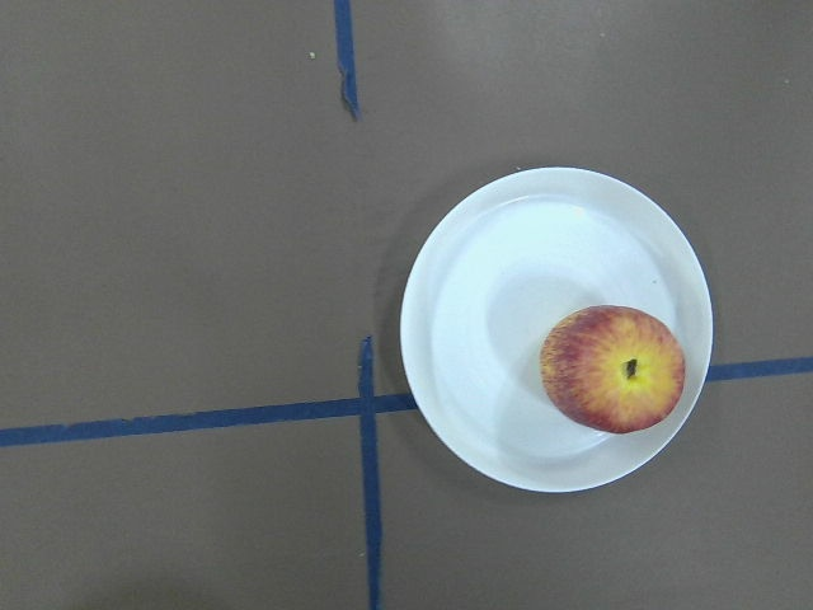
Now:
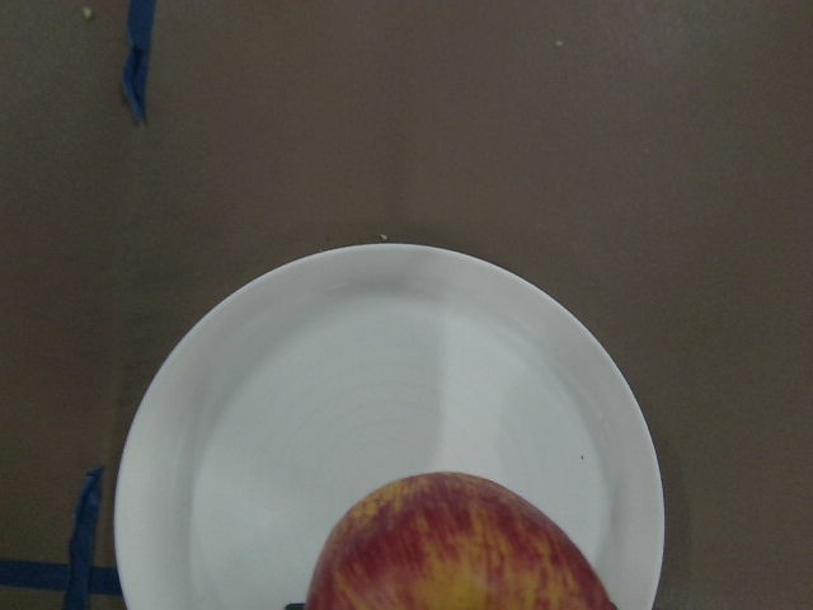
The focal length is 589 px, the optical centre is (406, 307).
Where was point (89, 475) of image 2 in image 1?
[364, 341]
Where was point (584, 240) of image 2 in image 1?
[636, 157]
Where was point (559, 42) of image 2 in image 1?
[602, 37]
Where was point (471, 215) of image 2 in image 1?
[567, 150]
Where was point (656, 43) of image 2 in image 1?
[660, 31]
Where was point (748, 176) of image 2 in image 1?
[725, 105]
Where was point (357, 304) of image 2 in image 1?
[513, 212]
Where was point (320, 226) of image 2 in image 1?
[478, 170]
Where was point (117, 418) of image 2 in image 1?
[375, 304]
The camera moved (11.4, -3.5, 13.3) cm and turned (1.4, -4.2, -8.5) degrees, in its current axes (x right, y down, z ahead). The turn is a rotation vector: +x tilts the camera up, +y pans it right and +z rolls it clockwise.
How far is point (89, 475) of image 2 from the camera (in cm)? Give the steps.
Same point in image 1: (364, 341)
Lens distortion: small
Without the rotation = (364, 341) rotated by (-1.4, 4.2, 8.5) degrees = (401, 352)
Parallax in x = 401 − 89 = 312 px
Pixels from centre = 401 − 406 = -5 px
Depth = (focal length × move right − pixels from centre × move ahead) / parallax = (589 × 11.4 − (-5) × 13.3) / 312 = (6714.6 − (-66.5)) / 312 = 6781.1 / 312 = 21.7 cm
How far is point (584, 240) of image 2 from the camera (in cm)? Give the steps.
Same point in image 1: (636, 157)
Lens distortion: small
Without the rotation = (636, 157) rotated by (-1.4, 4.2, 8.5) degrees = (705, 207)
Parallax in x = 705 − 584 = 121 px
Pixels from centre = 705 − 406 = 299 px
Depth = (focal length × move right − pixels from centre × move ahead) / parallax = (589 × 11.4 − 299 × 13.3) / 121 = (6714.6 − 3976.7) / 121 = 2737.9 / 121 = 22.6 cm
